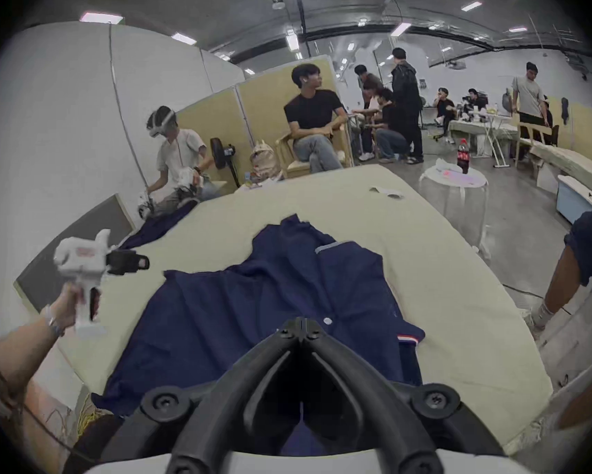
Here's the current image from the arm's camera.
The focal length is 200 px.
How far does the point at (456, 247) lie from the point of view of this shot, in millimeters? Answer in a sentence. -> From where the picture was taken, the point at (456, 247) is about 341 millimeters away.
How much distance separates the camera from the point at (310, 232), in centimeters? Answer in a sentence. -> From the viewpoint of this photo, the point at (310, 232) is 48.9 centimeters away.
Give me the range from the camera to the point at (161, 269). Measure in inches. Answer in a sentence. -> From the viewpoint of this photo, the point at (161, 269) is 23.4 inches away.
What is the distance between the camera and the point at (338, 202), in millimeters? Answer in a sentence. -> Along the camera's viewing axis, the point at (338, 202) is 663 millimeters out.
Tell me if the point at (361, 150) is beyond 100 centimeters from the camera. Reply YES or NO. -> YES
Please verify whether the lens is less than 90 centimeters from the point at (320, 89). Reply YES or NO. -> NO
